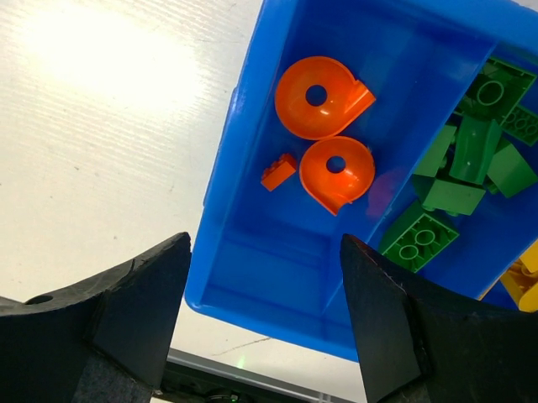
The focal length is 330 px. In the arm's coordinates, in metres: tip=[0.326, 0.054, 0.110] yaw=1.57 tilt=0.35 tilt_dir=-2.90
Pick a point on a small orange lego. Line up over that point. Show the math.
Small orange lego: at (278, 171)
Going straight down, the gripper lands at: (280, 165)
Error right in the picture ≈ -0.001 m
Error up in the picture ≈ -0.004 m
Picture right, in the arm's axes = (cos(yaw), sin(yaw)) = (cos(1.57), sin(1.57)) = (0.001, 1.000)
Picture up, in the arm's axes = (-sin(yaw), cos(yaw)) = (-1.000, 0.001)
Move = error right × picture right + error up × picture up = -0.001 × (0.001, 1.000) + (-0.004) × (-1.000, 0.001) = (0.004, -0.001) m
Goal = tip + move = (0.326, 0.054) + (0.004, -0.001) = (0.330, 0.053) m
Distance to move = √(0.004² + (-0.001)²) = 0.004 m
Lined up to begin with (within 0.02 m)? 0.004 < 0.02, so yes
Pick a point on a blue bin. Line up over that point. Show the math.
Blue bin: at (220, 210)
Going straight down, the gripper lands at: (280, 165)
Error right in the picture ≈ -0.023 m
Error up in the picture ≈ 0.005 m (measured parallel to the ground, though from here the point appears below the landing spot)
Picture right, in the arm's axes = (cos(yaw), sin(yaw)) = (cos(1.57), sin(1.57)) = (0.001, 1.000)
Picture up, in the arm's axes = (-sin(yaw), cos(yaw)) = (-1.000, 0.001)
Move = error right × picture right + error up × picture up = -0.023 × (0.001, 1.000) + 0.005 × (-1.000, 0.001) = (-0.005, -0.023) m
Goal = tip + move = (0.326, 0.054) + (-0.005, -0.023) = (0.321, 0.031) m
Distance to move = √((-0.005)² + (-0.023)²) = 0.024 m
Lined up to begin with (within 0.02 m)? 0.024 ≥ 0.02, so no
